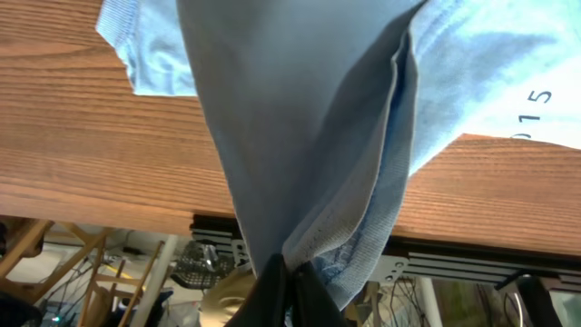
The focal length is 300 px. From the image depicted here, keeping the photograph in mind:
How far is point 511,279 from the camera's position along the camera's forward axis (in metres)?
0.346

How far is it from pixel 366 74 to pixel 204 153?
0.540ft

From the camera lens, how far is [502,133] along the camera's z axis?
0.714 ft

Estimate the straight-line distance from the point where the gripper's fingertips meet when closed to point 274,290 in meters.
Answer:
0.027

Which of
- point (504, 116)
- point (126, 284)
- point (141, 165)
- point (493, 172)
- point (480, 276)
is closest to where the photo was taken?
point (504, 116)

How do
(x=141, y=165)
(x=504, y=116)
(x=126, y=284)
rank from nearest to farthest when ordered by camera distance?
(x=504, y=116) → (x=141, y=165) → (x=126, y=284)

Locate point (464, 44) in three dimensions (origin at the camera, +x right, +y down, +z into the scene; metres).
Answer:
(0.099, -0.068, 0.167)

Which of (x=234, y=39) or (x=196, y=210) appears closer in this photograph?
(x=234, y=39)

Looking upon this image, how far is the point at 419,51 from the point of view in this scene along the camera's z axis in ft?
0.549

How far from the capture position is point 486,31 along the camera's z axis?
0.162 m

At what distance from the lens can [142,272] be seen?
247.1 cm

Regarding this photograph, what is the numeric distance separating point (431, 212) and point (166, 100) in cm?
27.3

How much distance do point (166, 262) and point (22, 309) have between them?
0.741m

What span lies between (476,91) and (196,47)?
18.1 centimetres

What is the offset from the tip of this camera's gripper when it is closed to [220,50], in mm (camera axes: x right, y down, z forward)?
(-44, -105, 88)

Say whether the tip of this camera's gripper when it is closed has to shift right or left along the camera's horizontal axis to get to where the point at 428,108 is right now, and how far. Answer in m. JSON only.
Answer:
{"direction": "right", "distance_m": 0.095}

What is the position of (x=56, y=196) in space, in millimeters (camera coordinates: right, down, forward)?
(-293, 40, 364)

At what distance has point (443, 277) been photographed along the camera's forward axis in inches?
14.35

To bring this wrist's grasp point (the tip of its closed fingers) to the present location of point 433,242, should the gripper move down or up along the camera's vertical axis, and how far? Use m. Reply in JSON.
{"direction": "down", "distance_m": 0.058}

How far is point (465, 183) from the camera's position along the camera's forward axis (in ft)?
0.877

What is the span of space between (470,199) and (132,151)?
330 millimetres

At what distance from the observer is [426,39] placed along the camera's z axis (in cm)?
16.2

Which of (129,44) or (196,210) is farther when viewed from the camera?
(196,210)

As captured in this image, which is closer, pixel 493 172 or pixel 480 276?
pixel 493 172

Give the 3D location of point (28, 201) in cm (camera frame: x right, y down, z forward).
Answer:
(-34.2, 4.8, 37.9)

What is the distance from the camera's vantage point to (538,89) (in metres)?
0.190

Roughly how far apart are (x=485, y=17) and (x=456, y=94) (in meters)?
0.048
